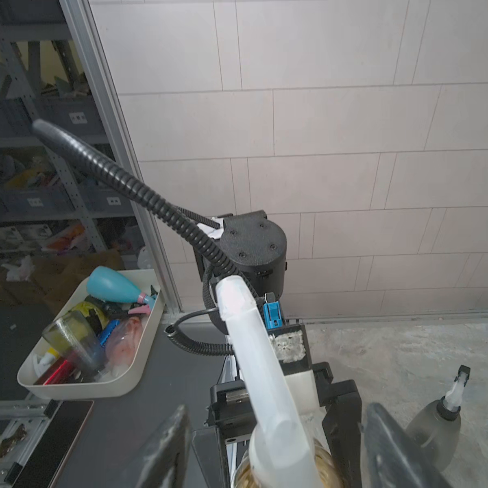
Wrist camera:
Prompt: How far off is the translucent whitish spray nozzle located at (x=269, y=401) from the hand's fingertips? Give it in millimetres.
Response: 5 millimetres

